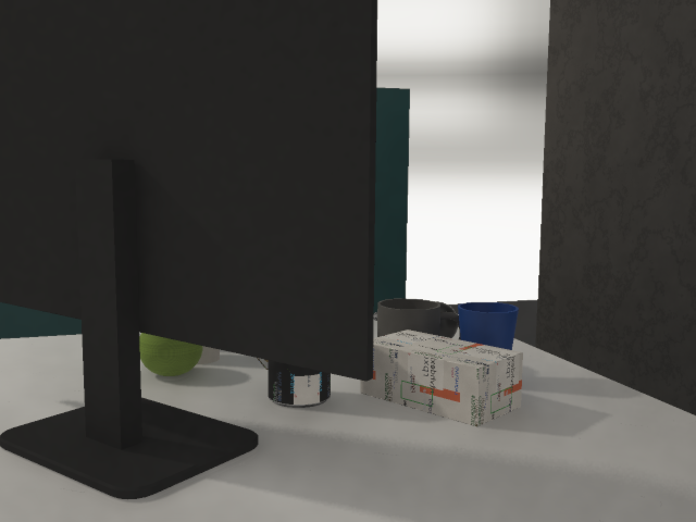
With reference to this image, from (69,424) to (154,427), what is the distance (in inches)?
3.57

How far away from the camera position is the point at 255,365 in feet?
3.31

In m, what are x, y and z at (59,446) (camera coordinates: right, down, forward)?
(-0.274, 0.176, 0.688)

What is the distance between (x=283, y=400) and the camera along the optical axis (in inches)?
32.93

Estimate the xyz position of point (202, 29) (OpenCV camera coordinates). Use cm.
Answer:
(-12.0, -19.1, 60.2)

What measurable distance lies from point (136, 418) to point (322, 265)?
0.892 ft

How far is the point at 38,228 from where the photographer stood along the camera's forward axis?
30.37 inches

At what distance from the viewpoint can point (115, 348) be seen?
670 mm

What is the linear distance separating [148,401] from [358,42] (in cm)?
49.5

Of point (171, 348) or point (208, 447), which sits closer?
point (208, 447)

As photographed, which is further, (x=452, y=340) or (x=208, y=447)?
(x=452, y=340)

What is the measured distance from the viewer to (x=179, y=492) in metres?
0.62

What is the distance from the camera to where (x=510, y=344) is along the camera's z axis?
3.037 feet

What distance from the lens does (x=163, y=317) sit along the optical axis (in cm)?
66.7

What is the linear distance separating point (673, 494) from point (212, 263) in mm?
439

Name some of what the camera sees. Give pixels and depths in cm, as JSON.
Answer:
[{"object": "monitor", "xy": [181, 208], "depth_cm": 63.9}, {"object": "box", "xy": [446, 376], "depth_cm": 80.5}]

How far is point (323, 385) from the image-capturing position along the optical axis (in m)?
0.85

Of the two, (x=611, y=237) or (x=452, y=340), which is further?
(x=611, y=237)
